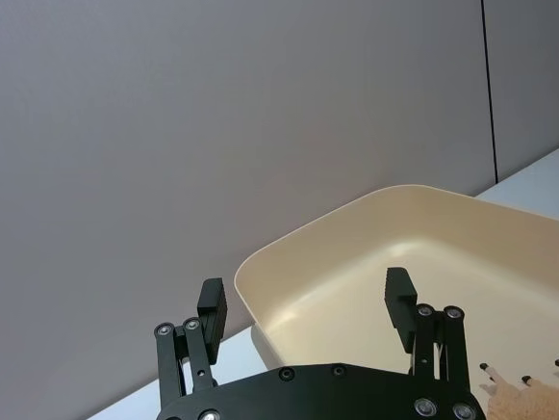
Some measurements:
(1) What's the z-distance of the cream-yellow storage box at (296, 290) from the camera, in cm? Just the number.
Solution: 40.7
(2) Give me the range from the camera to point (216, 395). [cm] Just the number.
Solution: 12.1
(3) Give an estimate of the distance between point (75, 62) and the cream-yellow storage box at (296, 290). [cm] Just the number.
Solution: 28.7
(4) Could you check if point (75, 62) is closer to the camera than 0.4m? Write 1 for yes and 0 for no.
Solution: 1
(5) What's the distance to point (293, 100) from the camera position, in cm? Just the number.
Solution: 37.0
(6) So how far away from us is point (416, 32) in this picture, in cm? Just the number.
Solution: 42.3
